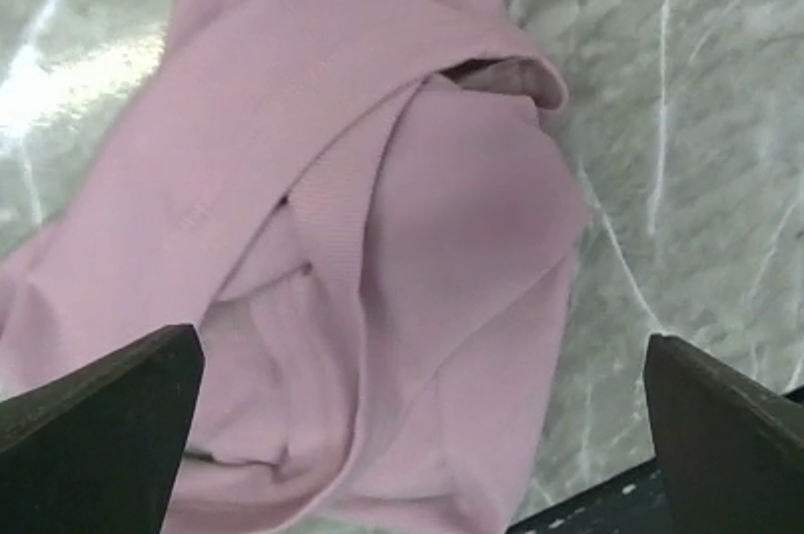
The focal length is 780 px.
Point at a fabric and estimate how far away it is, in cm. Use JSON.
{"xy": [332, 188], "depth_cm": 25.9}
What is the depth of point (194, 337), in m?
0.148
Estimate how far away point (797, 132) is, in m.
0.358
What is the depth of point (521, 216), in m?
0.273
